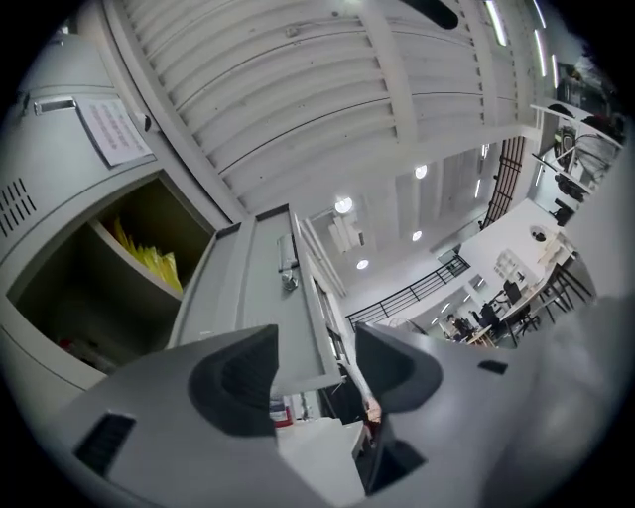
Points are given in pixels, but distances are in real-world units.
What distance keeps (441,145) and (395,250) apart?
18.282 ft

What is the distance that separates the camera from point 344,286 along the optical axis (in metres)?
7.402

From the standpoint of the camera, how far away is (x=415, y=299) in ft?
19.829

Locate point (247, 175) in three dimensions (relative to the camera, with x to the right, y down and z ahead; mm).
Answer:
(-671, -734, 1246)

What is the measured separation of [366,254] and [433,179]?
386.9 centimetres

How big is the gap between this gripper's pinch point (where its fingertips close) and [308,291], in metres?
0.053

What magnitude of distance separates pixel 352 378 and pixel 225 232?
6.068 feet

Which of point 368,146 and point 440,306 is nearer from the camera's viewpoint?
point 368,146

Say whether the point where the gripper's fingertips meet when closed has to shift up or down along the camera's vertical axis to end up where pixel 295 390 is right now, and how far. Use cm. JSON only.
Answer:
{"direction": "down", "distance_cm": 7.0}

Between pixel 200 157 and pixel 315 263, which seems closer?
pixel 200 157

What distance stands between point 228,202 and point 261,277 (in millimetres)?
1307

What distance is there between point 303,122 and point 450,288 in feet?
25.910

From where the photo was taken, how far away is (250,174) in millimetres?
1249

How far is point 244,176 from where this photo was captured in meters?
1.243

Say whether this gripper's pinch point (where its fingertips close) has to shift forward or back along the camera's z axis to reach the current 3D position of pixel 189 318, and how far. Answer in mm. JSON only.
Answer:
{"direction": "forward", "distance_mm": 101}

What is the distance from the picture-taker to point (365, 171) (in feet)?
4.527

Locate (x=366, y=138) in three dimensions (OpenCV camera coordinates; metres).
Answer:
(0.475, -1.139, 1.241)

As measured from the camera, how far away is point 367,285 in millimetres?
7145

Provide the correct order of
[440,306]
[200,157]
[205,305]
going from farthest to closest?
[440,306]
[200,157]
[205,305]

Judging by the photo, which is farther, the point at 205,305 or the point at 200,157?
the point at 200,157

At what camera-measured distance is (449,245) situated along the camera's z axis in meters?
5.965

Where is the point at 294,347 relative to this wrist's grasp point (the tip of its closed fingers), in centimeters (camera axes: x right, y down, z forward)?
(-3.2, 3.8, 1.9)

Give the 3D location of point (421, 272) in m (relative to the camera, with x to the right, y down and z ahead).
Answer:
(4.867, 0.935, 6.299)

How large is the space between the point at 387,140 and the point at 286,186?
3.855 feet

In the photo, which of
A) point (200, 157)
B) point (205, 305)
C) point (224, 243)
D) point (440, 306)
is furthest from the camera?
point (440, 306)

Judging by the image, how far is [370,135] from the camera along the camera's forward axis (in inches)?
48.25

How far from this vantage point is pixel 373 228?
17.209ft
